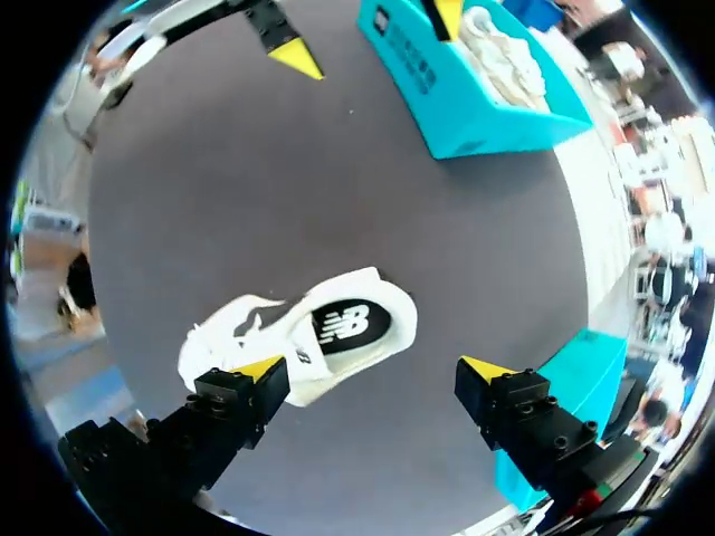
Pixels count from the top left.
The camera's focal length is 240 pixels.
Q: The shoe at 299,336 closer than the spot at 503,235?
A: yes
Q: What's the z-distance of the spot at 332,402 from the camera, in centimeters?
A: That's 28.2 cm.
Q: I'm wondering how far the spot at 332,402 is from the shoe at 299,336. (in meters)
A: I get 0.159 m.
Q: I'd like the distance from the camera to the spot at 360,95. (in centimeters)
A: Depth: 27.2 cm.
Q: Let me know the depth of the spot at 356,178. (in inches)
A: Roughly 10.9 in from the viewpoint.
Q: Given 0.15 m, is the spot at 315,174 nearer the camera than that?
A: no
